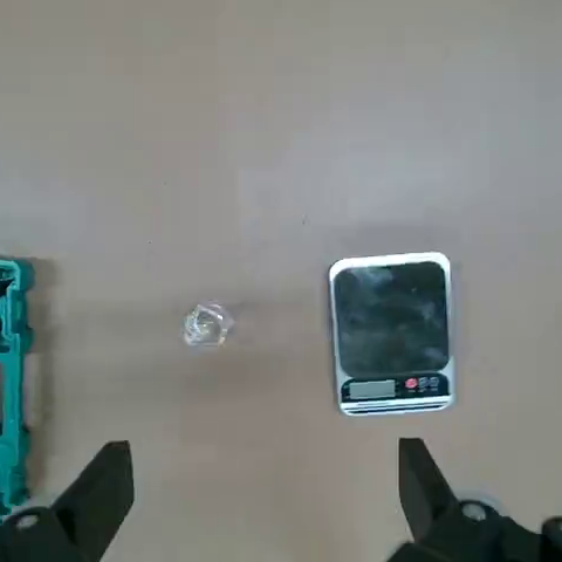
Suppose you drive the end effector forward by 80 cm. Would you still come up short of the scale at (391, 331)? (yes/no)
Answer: no
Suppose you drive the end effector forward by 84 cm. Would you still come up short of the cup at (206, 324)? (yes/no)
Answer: no
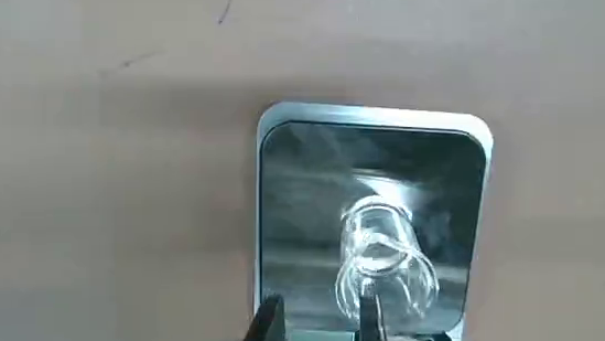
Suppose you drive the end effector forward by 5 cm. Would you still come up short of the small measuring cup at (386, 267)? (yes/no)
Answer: yes
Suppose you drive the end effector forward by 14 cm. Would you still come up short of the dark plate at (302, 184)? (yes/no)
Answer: no
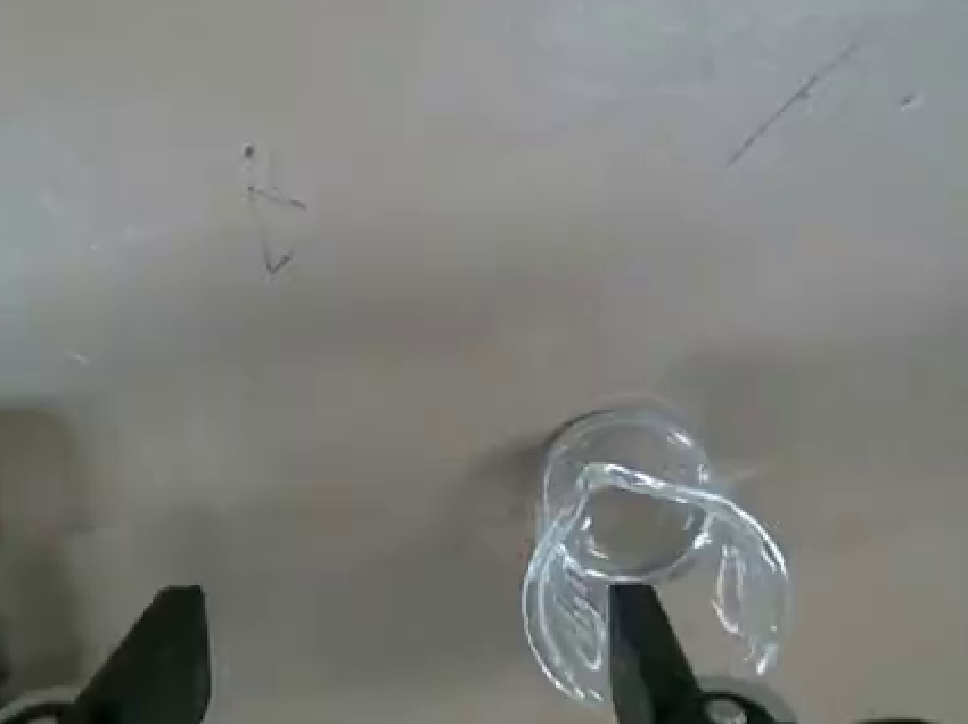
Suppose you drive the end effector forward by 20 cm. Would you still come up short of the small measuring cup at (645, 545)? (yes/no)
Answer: no
